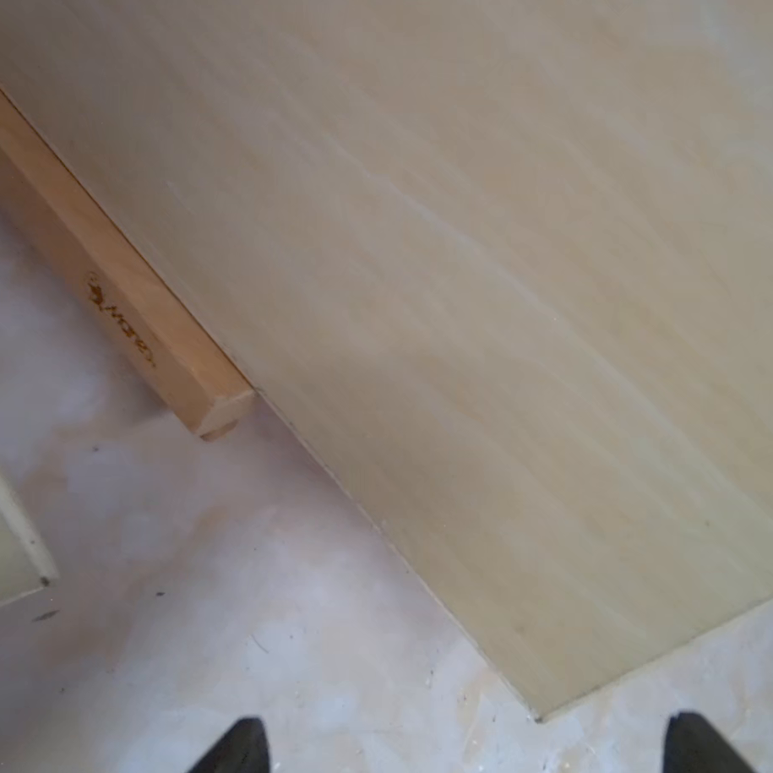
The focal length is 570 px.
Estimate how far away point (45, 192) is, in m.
0.201
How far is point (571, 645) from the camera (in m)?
0.175
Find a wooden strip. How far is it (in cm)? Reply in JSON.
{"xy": [9, 158], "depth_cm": 20.2}
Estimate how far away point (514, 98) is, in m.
0.128
